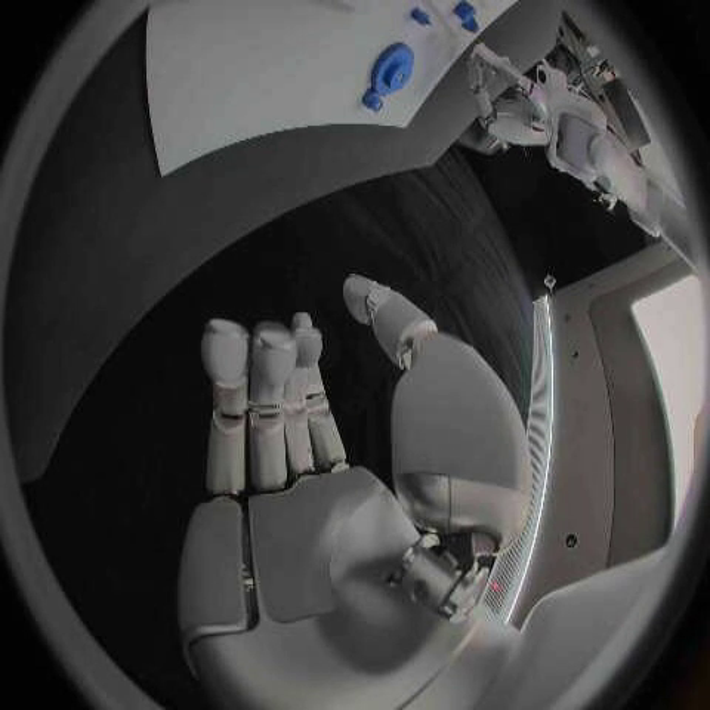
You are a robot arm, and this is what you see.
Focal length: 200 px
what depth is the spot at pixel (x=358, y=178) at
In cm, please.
36.8 centimeters
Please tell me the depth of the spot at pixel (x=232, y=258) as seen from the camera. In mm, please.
256 millimeters
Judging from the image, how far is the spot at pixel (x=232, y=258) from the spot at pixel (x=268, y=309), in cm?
8.7 centimeters
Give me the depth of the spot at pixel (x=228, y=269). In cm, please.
25.3 centimeters
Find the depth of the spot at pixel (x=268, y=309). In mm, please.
299 millimeters
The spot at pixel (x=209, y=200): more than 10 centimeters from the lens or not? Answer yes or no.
yes
